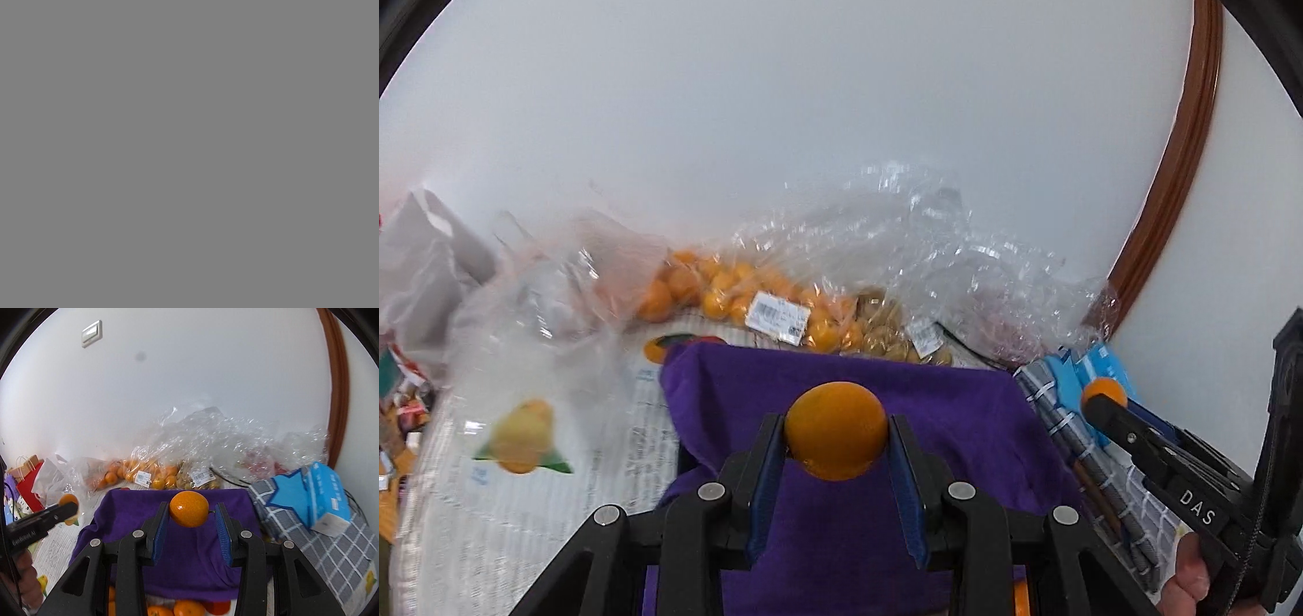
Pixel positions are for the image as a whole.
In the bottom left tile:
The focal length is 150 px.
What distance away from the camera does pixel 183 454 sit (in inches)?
15.30

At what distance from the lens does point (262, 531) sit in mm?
235

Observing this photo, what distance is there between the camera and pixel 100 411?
15.07 inches

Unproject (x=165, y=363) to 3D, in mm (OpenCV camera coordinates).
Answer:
(-69, -278, 307)

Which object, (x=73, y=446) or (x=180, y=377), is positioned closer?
(x=180, y=377)

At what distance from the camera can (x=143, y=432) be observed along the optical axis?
16.07 inches

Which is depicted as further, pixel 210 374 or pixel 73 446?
pixel 73 446

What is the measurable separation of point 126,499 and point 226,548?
0.984 feet

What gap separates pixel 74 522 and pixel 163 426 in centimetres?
37.4

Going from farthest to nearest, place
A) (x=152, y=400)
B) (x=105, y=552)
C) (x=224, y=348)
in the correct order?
(x=152, y=400) → (x=224, y=348) → (x=105, y=552)

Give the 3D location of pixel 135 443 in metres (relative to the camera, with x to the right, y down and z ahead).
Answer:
(-0.180, -0.081, 0.431)

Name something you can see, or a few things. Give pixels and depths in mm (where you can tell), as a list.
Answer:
- blue tissue pack (324, 495)
- checked cloth (332, 545)
- purple cloth (189, 556): 211 mm

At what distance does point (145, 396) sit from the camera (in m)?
0.359

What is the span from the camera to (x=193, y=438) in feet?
1.261

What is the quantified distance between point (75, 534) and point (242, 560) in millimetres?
386

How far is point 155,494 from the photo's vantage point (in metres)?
0.311

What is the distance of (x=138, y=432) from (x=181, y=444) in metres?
0.141

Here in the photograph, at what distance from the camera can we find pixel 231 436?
1.213 ft
